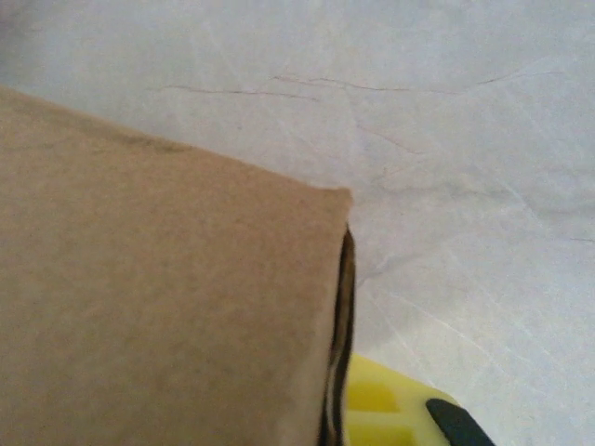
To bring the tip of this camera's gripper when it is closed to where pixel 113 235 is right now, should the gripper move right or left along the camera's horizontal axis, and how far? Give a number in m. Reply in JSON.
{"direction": "left", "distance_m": 0.060}

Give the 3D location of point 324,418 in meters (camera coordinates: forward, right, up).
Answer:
(0.061, 0.005, -0.032)

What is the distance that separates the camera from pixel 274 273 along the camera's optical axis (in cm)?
11.3

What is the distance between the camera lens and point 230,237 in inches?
4.81

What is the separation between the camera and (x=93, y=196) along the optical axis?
129 mm

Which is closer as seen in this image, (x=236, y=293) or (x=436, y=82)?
(x=236, y=293)

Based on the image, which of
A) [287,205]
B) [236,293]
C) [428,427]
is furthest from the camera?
[287,205]

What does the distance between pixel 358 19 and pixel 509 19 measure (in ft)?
0.19

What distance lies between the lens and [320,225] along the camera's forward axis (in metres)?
0.14

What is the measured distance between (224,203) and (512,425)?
0.497ft

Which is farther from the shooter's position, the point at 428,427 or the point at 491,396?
the point at 491,396

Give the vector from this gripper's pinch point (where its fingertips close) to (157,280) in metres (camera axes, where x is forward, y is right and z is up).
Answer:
(0.013, -0.041, 0.019)

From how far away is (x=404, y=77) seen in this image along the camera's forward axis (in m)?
0.15

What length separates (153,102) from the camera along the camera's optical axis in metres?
0.16

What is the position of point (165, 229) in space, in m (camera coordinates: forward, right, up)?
(0.122, -0.043, -0.002)

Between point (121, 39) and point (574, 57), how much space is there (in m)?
0.18

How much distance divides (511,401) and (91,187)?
18.9cm

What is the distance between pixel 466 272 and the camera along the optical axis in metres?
0.15

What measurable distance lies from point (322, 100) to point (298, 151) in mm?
23

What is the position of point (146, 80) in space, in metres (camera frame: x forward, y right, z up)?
(0.156, -0.063, 0.062)

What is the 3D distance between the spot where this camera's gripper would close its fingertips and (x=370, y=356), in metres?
0.07

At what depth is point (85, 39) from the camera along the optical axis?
0.514ft

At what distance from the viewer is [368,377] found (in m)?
0.07

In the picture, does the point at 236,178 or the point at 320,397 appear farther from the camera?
the point at 236,178

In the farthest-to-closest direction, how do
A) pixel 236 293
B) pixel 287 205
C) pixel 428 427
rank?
pixel 287 205
pixel 236 293
pixel 428 427

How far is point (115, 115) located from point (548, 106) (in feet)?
0.59

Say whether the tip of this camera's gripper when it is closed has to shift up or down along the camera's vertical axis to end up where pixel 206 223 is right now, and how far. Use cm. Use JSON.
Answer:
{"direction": "up", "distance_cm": 3.5}
